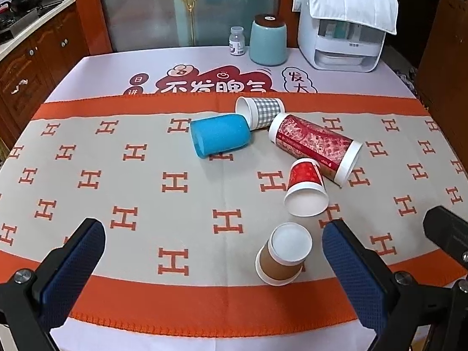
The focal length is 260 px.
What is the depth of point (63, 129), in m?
0.59
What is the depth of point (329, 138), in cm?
42.5
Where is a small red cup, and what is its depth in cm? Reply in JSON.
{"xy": [306, 186], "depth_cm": 37.2}
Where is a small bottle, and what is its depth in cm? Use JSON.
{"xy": [238, 41], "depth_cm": 77.0}
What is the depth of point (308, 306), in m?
0.31
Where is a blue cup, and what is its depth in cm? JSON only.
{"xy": [219, 141], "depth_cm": 48.3}
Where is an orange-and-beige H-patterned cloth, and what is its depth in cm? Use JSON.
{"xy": [136, 183], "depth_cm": 47.5}
